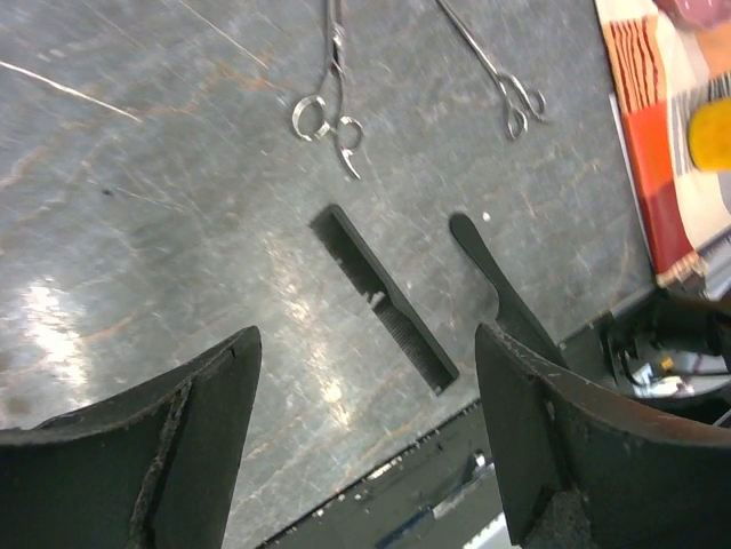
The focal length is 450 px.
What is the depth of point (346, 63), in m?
0.324
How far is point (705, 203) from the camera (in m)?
0.550
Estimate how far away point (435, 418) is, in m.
0.380
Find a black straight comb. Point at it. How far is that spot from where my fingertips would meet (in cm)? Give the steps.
Where the fingertips would meet: pixel (367, 332), depth ≈ 14.9 cm
Black straight comb: pixel (331, 225), depth ≈ 32.6 cm
Forward = object depth - fingertip depth = 32.6 - 14.9 = 17.7 cm
Right of the fingertips ≈ -2.8 cm
Down from the fingertips ≈ -5.5 cm
Total distance = sqrt(forward^2 + right^2 + down^2) = sqrt(17.7^2 + (-2.8)^2 + (-5.5)^2) = 18.7 cm
